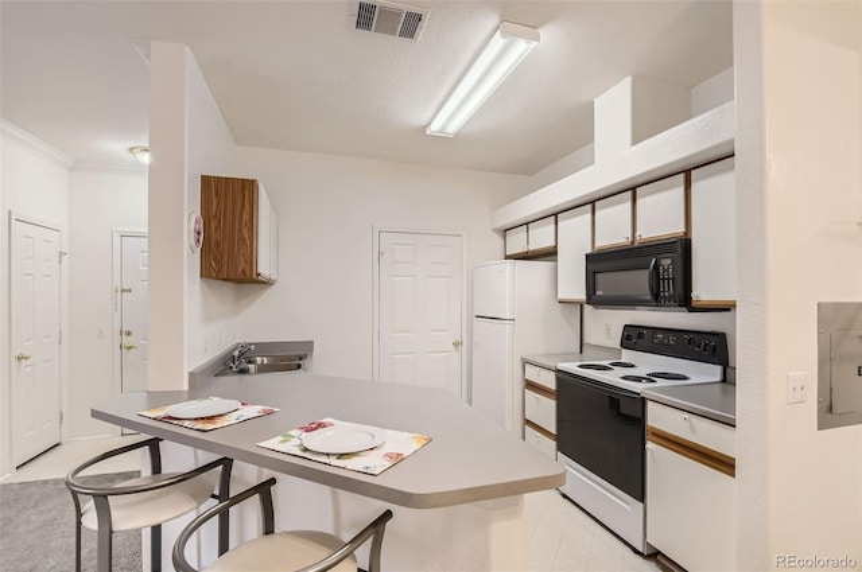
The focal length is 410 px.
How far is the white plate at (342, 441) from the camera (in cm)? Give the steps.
Opposite edges: (301, 443), (384, 436)
Physical span ≈ 26.5 cm
Apparent span = √((384 − 301)² + (443 − 436)²) = 83 px
Distance from the camera = focal length × physical span ÷ apparent span = 410 × 26.5 ÷ 83 = 130.9 cm
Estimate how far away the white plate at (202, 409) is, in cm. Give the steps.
Opposite edges: (164, 414), (241, 403)
Physical span ≈ 31.2 cm
Apparent span = √((241 − 164)² + (414 − 403)²) = 78 px
Distance from the camera = focal length × physical span ÷ apparent span = 410 × 31.2 ÷ 78 = 164.0 cm
